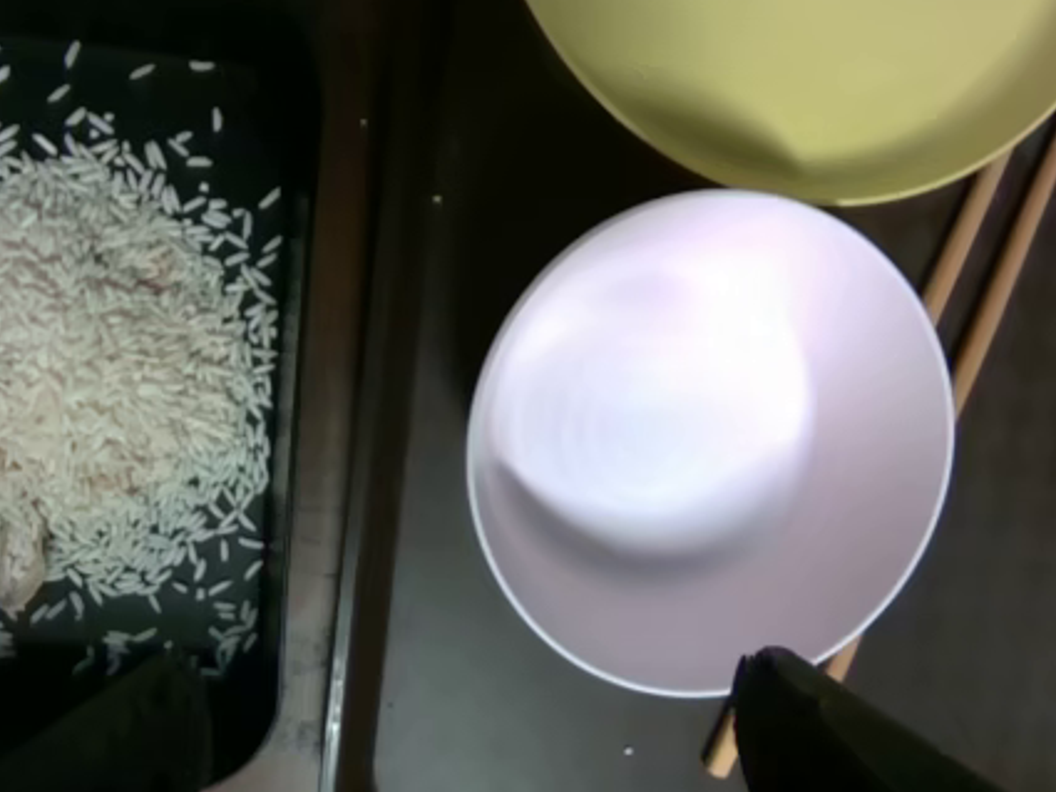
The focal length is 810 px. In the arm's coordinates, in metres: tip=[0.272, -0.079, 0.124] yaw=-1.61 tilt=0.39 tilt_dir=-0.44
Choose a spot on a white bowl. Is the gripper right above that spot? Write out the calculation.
White bowl: pixel (711, 443)
Going straight down, the gripper lands at: (387, 481)
Offset right in the picture ≈ 0.094 m
Offset up in the picture ≈ 0.010 m
Picture right, in the arm's axes = (cos(yaw), sin(yaw)) = (cos(-1.61), sin(-1.61)) = (-0.039, -0.999)
Picture up, in the arm's axes = (-sin(yaw), cos(yaw)) = (0.999, -0.039)
Move = offset right × picture right + offset up × picture up = 0.094 × (-0.039, -0.999) + 0.010 × (0.999, -0.039) = (0.006, -0.094) m
Target = tip + move = (0.272, -0.079) + (0.006, -0.094) = (0.278, -0.173) m
Distance to move = √(0.006² + (-0.094)²) = 0.094 m
Lined up (within 0.02 m)? 0.094 ≥ 0.02, so no
